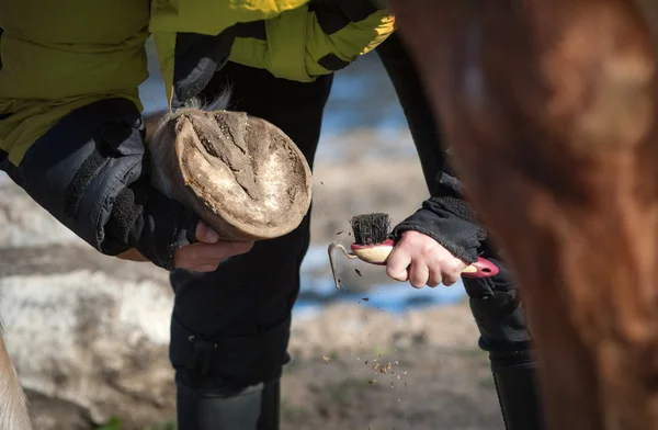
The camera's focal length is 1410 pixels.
(1) Judging by the image, how wide do you think the hoof pick brush is? Use a full sentence.
Solution: The estimated width of the hoof pick brush is 5 centimetres.
(2) please estimate depth for the pink brush handle located at (467, 272)
Use a full sentence.
Solution: Relative to the camera, the pink brush handle located at (467, 272) sits at a depth of 146 centimetres.
(3) camera to the hoof pick brush distance pls
Use a full sentence.
Solution: The distance between the camera and the hoof pick brush comes out to 142 centimetres.
(4) Along whichever side is longest, how long is the pink brush handle located at (467, 272)? Use a full sentence.
Solution: From one end to the other, the pink brush handle located at (467, 272) is roughly 15 centimetres.
(5) How long is the hoof pick brush? Use a full sentence.
Solution: The span of the hoof pick brush along its longest direction is 17 centimetres.
(6) How far is the hoof pick brush located at (383, 246) to the pink brush handle located at (467, 272)? Use a full sentence.
Solution: Measured point to point, the hoof pick brush located at (383, 246) and the pink brush handle located at (467, 272) are 10 centimetres apart.
